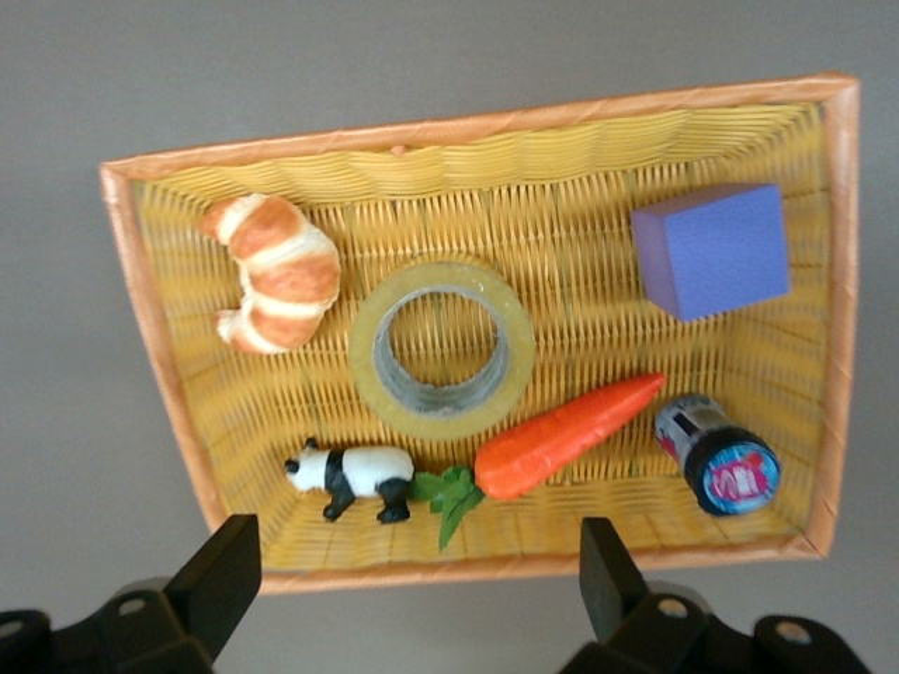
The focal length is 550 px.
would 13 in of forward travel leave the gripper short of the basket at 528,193 No.
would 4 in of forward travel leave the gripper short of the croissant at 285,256 Yes.
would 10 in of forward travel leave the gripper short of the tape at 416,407 No.
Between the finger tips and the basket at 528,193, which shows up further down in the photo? The finger tips are further down in the photo.
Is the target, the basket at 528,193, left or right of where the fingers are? Right, that's it.
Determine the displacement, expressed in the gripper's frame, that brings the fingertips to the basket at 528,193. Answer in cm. Using the gripper's own axes, the move from the fingertips to the basket at 528,193 is 5.7 cm to the right, 14.1 cm up and 19.4 cm forward.
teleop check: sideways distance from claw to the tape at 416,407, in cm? Maybe 1.3 cm to the left.
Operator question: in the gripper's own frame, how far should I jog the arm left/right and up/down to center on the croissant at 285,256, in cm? The gripper should go 8.6 cm to the left and 9.9 cm up.
